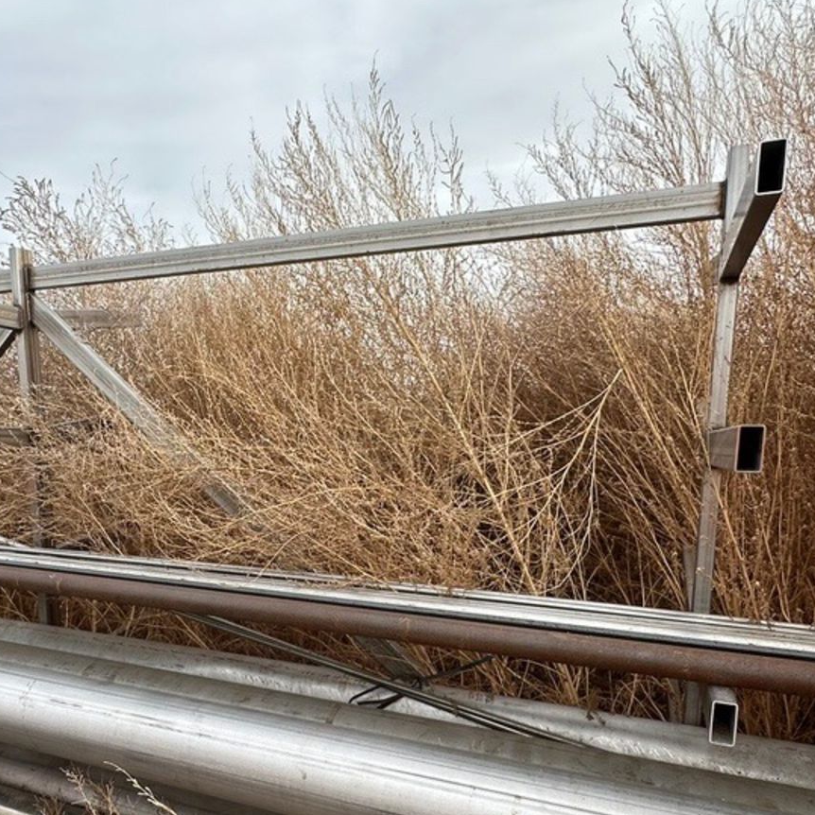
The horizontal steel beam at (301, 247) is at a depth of 3.2 metres.
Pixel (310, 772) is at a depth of 2.3 metres.
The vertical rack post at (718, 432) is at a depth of 2.3 metres.
